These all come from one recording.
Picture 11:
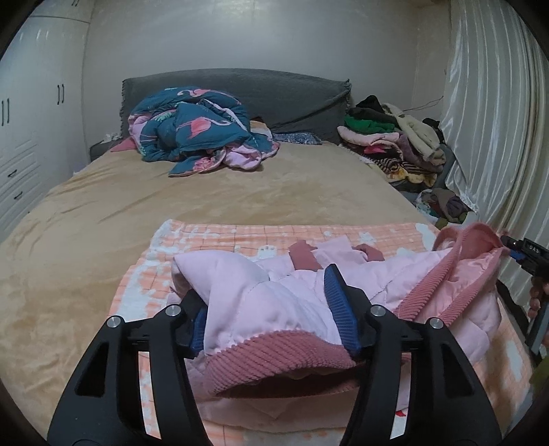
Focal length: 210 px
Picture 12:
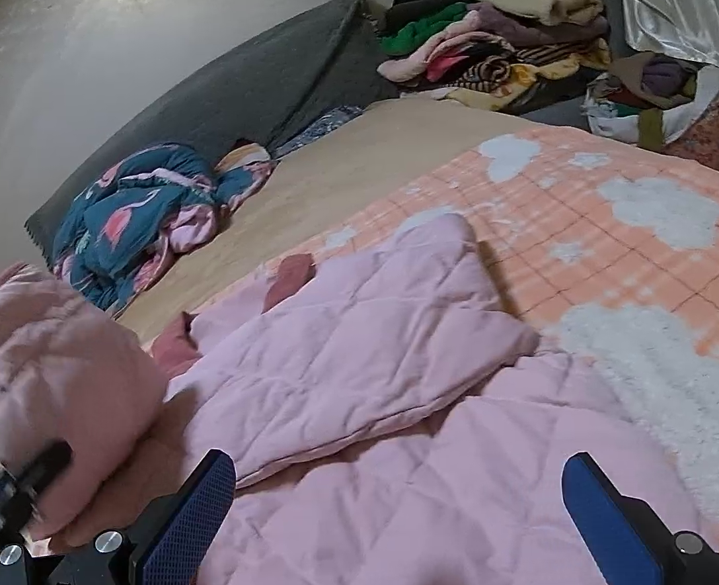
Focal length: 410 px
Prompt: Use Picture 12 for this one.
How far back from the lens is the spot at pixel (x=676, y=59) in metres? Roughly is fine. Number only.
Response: 0.86

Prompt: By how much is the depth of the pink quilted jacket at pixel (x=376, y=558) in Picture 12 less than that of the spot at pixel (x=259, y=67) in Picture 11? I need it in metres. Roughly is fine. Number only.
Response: 1.45

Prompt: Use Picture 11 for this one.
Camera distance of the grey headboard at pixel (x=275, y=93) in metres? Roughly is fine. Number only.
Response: 1.60

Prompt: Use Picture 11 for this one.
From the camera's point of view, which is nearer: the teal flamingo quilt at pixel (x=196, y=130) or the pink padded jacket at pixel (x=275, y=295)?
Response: pink padded jacket

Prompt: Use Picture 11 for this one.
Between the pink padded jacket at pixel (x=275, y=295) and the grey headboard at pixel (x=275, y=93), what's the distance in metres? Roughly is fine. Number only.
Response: 1.89

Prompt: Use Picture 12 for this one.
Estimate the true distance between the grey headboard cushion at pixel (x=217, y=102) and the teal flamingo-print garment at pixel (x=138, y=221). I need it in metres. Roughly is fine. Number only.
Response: 0.96

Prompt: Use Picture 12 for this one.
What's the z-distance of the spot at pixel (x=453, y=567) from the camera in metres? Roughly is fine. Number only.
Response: 0.14

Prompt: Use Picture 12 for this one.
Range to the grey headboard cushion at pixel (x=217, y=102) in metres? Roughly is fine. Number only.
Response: 1.73

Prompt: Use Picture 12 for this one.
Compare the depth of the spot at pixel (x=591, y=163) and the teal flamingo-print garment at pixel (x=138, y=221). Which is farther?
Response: teal flamingo-print garment at pixel (x=138, y=221)

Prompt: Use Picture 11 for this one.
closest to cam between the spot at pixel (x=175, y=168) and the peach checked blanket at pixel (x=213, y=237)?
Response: peach checked blanket at pixel (x=213, y=237)

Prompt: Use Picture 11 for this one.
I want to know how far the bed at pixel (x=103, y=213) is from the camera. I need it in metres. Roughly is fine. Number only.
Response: 0.57

